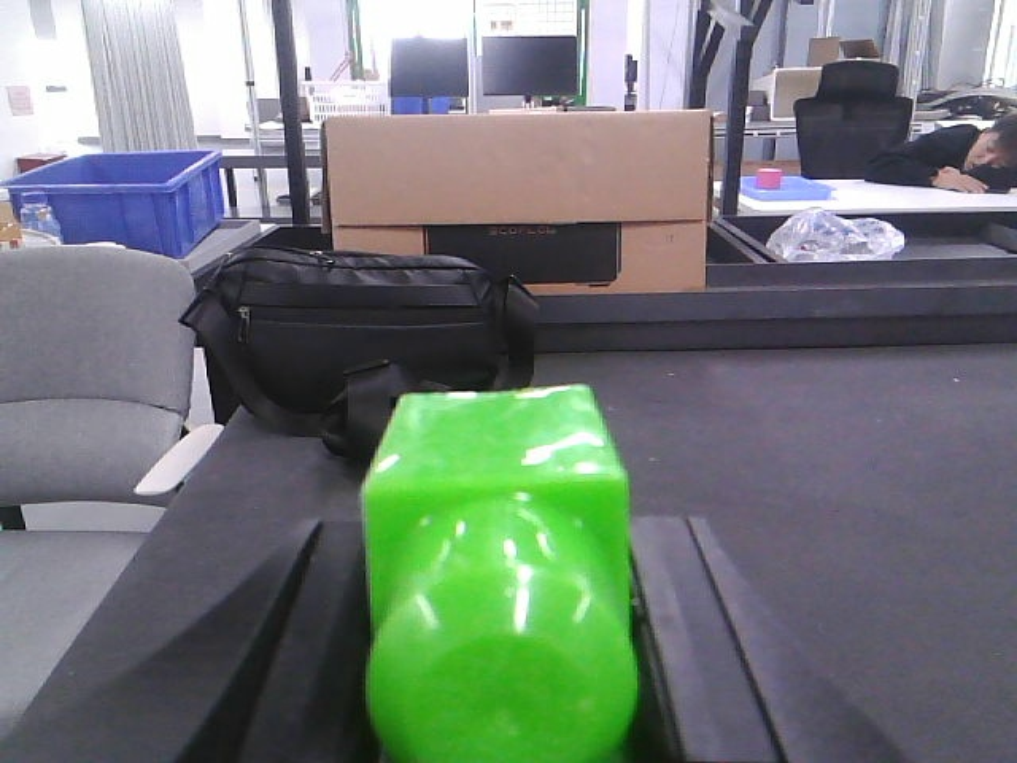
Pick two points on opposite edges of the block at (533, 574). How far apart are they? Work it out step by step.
Actual size ≈ 2.9 cm
Endpoints: (368, 579), (632, 572)
Apparent size = √((632 − 368)² + (579 − 572)²) = 264 px
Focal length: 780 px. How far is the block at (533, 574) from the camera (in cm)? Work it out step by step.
Depth = focal length × actual size ÷ apparent size = 780 × 2.9 ÷ 264 = 8.6 cm
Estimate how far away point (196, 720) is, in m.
0.067
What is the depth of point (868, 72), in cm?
272.0
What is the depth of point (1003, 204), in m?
1.984
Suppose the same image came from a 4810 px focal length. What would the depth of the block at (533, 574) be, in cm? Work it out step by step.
Depth = focal length × actual size ÷ apparent size = 4810 × 2.9 ÷ 264 = 52.8 cm
